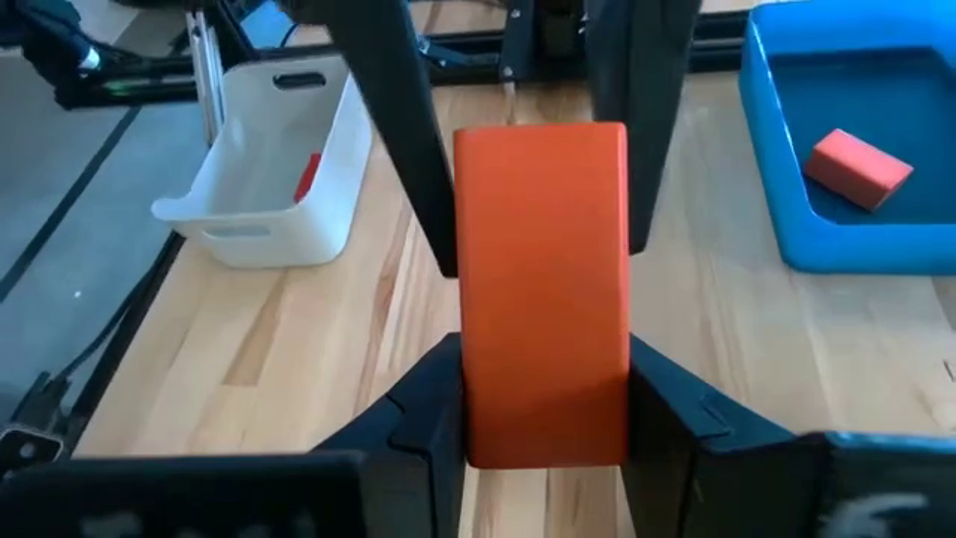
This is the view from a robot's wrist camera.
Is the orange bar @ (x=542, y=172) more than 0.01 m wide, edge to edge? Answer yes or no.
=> yes
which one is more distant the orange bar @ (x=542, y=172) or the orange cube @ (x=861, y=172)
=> the orange cube
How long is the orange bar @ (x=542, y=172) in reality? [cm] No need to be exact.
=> 6 cm
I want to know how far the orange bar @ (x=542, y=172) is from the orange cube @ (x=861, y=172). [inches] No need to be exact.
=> 16 in
